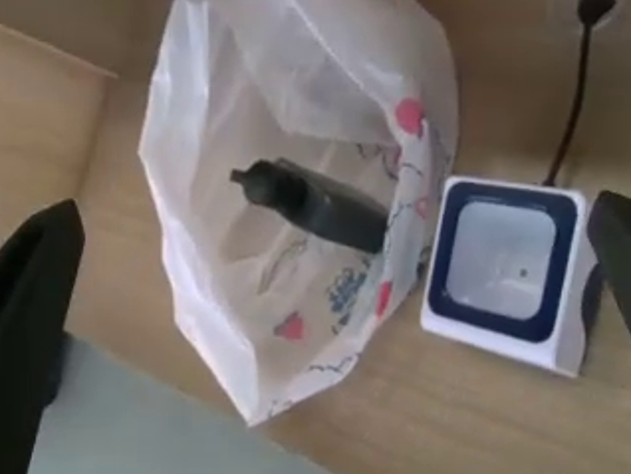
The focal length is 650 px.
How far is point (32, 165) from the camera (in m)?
0.803
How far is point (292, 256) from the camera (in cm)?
58.6
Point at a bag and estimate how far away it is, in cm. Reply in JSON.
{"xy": [304, 76], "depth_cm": 55.1}
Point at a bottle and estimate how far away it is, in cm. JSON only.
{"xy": [326, 207], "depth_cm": 45.9}
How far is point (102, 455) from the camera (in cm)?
188.0
